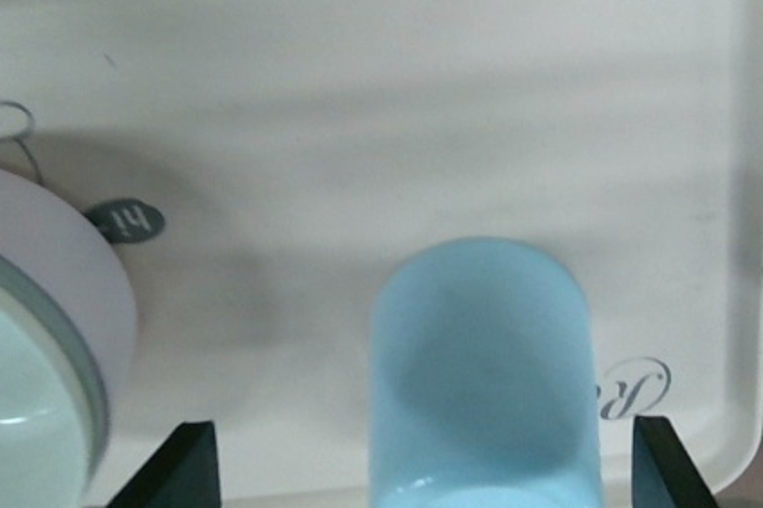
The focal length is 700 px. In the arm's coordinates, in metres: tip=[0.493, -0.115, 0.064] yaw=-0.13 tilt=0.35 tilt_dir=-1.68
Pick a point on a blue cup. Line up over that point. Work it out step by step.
Blue cup: pixel (486, 411)
Going straight down, the gripper lands at: (429, 432)
Error right in the picture ≈ 0.013 m
Error up in the picture ≈ 0.005 m
Picture right, in the arm's axes = (cos(yaw), sin(yaw)) = (cos(-0.13), sin(-0.13)) = (0.992, -0.130)
Picture up, in the arm's axes = (-sin(yaw), cos(yaw)) = (0.130, 0.992)
Move = error right × picture right + error up × picture up = 0.013 × (0.992, -0.130) + 0.005 × (0.130, 0.992) = (0.014, 0.003) m
Target = tip + move = (0.493, -0.115) + (0.014, 0.003) = (0.507, -0.112) m
Length of the move = √(0.014² + 0.003²) = 0.014 m
Lined up already (within 0.02 m)? 0.014 < 0.02, so yes
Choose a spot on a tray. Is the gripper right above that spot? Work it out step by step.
Tray: pixel (432, 72)
Going straight down, the gripper lands at: (429, 432)
Error right in the picture ≈ 0.001 m
Error up in the picture ≈ 0.066 m
Picture right, in the arm's axes = (cos(yaw), sin(yaw)) = (cos(-0.13), sin(-0.13)) = (0.992, -0.130)
Picture up, in the arm's axes = (-sin(yaw), cos(yaw)) = (0.130, 0.992)
Move = error right × picture right + error up × picture up = 0.001 × (0.992, -0.130) + 0.066 × (0.130, 0.992) = (0.010, 0.065) m
Target = tip + move = (0.493, -0.115) + (0.010, 0.065) = (0.503, -0.050) m
Length of the move = √(0.010² + 0.065²) = 0.066 m
Lined up (within 0.02 m)? 0.066 ≥ 0.02, so no
